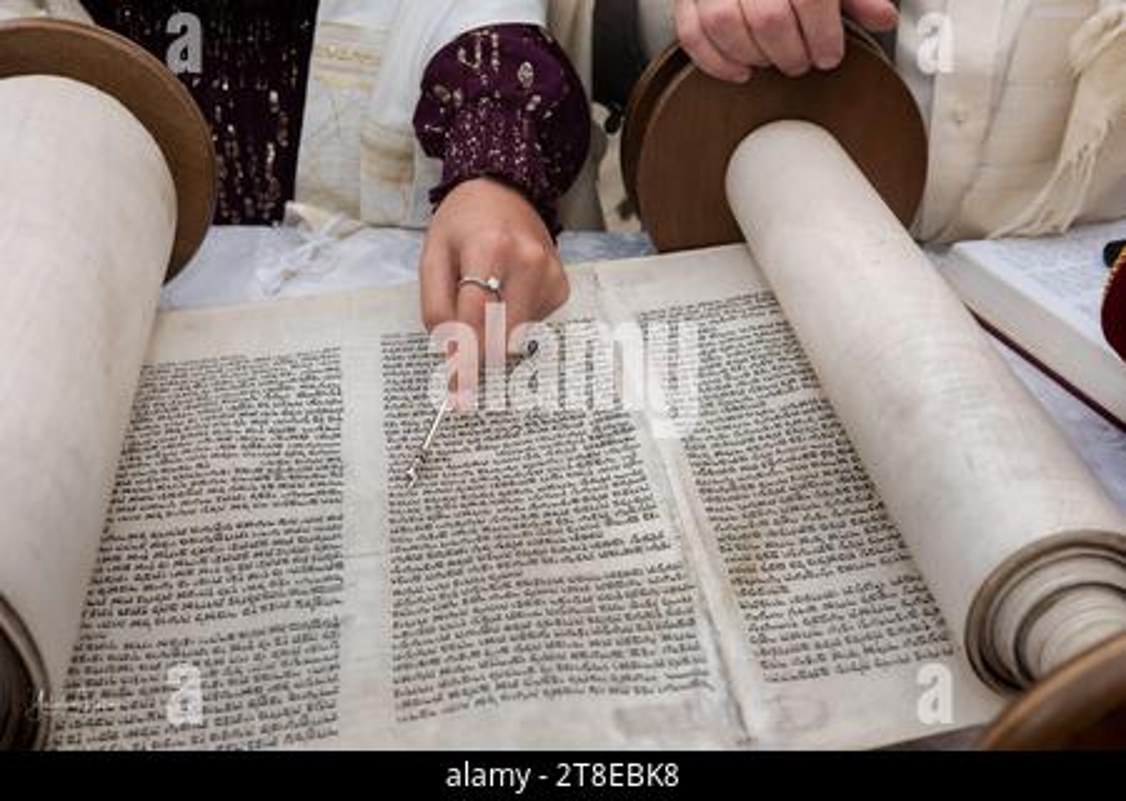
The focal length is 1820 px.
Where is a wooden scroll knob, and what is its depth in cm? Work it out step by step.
Pixel: (731, 111)
Edges: (621, 158), (919, 113)
Size in pixels = sqrt((919 - 621)^2 + (158 - 113)^2) = 301 px
Physical size ≈ 20.0 cm
Distance from the camera = focal length * physical size / size in pixels = 1820 * 20.0 / 301 = 120.9 cm
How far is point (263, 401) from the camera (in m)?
1.106
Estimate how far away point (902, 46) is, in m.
1.291
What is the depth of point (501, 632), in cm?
95.9
